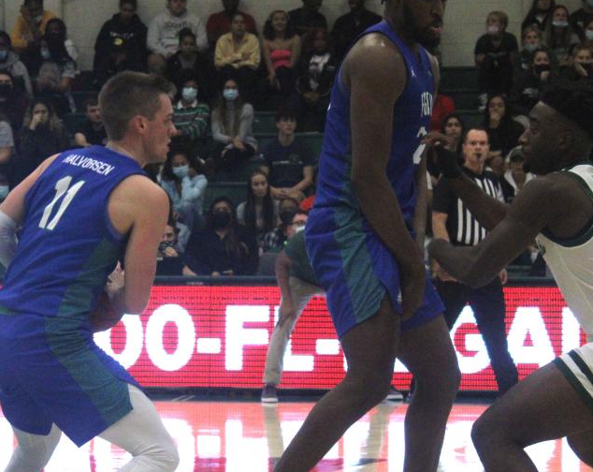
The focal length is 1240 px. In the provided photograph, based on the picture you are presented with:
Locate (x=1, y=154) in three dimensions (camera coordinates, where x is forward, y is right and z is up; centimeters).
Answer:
(1256, -299, 82)

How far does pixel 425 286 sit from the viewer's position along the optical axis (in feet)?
12.8

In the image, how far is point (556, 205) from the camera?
3576 millimetres

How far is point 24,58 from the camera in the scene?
14.2 meters

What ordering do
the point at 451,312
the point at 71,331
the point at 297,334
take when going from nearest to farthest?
the point at 71,331
the point at 451,312
the point at 297,334

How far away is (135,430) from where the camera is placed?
3.53 meters

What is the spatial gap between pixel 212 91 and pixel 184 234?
2.54 metres

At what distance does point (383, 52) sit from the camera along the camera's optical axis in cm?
374

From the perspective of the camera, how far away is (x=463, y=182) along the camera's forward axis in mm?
3851

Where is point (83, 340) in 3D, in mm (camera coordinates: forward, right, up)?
(3571, -613, -301)

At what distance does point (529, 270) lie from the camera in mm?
10858

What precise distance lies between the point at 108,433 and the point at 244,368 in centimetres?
599

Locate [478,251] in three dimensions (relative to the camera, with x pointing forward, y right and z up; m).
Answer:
(3.67, 0.53, -0.05)

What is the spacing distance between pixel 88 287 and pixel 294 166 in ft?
28.0

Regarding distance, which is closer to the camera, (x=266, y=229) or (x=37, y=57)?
(x=266, y=229)

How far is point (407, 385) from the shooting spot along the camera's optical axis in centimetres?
933

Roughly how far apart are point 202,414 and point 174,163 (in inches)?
156

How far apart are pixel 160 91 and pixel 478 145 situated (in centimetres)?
321

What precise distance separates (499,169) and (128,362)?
159 inches

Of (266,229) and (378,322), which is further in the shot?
(266,229)

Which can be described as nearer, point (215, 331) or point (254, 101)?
point (215, 331)

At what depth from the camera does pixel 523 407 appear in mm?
3598

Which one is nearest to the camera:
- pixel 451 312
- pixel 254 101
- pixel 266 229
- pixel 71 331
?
pixel 71 331
